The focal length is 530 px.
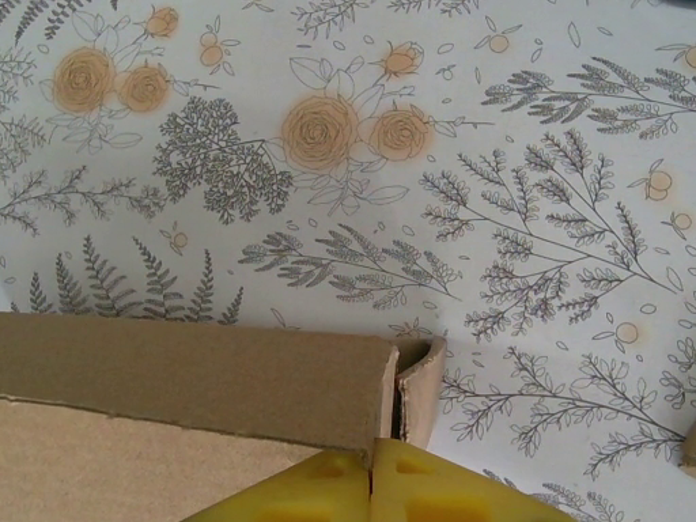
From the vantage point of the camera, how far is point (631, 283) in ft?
0.751

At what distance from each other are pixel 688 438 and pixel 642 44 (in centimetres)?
17.7

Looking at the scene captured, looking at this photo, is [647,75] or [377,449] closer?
[377,449]

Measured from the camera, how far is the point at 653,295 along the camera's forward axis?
22.6 centimetres

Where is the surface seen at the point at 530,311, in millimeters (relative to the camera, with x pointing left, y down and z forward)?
(-83, 23, 237)

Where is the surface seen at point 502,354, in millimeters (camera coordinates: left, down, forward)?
(-70, 42, 237)

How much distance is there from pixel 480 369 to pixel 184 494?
0.546 ft

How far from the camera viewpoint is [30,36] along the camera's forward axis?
321mm

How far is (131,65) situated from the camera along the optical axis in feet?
0.992

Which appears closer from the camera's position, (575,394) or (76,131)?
(575,394)

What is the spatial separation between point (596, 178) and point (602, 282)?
0.047m

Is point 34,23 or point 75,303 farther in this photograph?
point 34,23

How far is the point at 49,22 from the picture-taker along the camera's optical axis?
1.048ft

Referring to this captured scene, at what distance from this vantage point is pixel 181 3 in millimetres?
301

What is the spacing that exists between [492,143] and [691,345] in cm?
12.4

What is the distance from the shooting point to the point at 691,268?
0.224m

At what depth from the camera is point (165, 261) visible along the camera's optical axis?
281 millimetres

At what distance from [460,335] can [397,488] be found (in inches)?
6.90

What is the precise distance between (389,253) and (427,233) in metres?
0.021

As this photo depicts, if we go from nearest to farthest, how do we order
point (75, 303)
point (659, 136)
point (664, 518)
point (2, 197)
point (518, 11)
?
point (664, 518)
point (659, 136)
point (518, 11)
point (75, 303)
point (2, 197)

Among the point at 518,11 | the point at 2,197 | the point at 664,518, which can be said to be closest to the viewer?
the point at 664,518

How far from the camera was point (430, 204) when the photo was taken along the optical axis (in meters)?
0.254

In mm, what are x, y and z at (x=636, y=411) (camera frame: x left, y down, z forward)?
(-124, 64, 221)
